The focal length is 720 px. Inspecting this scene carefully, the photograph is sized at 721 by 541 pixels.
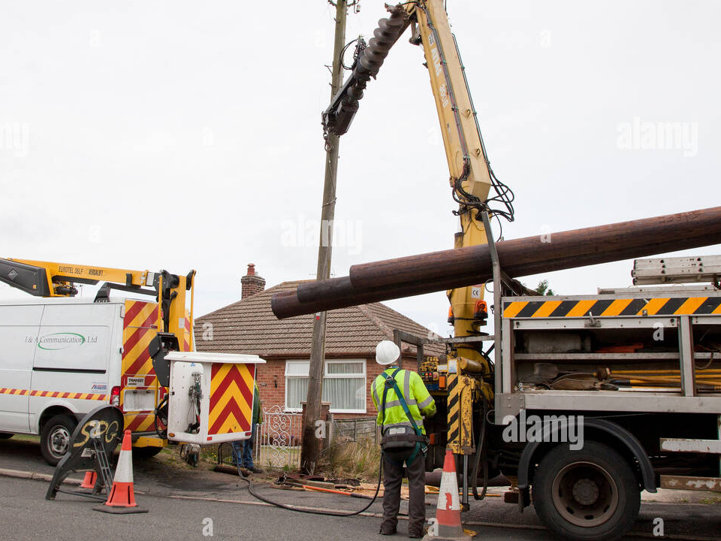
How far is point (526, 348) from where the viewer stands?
693 cm

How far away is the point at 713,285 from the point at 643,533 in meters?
2.48

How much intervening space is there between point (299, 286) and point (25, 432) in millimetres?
5313

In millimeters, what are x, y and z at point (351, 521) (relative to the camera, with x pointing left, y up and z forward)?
(102, -2630, 7591)

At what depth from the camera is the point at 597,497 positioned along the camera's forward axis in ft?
21.1

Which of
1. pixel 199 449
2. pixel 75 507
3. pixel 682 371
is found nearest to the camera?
pixel 682 371

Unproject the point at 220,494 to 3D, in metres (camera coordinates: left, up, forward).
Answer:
(1.81, -2.89, 9.26)

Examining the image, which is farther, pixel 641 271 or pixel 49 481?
pixel 49 481

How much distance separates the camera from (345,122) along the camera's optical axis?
11.8m

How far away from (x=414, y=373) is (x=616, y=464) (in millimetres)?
1919

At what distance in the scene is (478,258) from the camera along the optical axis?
7.31 m

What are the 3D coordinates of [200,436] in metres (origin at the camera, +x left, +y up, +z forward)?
(2.12, -2.19, 9.42)

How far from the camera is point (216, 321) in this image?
22786 millimetres

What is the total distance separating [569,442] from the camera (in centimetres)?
644

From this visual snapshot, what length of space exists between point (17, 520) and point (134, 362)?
375 centimetres

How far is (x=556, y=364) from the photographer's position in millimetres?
6904

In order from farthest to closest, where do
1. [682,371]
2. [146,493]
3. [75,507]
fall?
[146,493], [75,507], [682,371]

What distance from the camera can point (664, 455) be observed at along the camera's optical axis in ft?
21.7

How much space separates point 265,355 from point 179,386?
10.1 m

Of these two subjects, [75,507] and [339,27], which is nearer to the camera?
[75,507]

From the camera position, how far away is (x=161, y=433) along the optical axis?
1017 centimetres

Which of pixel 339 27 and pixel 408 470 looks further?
pixel 339 27

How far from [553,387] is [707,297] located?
151cm
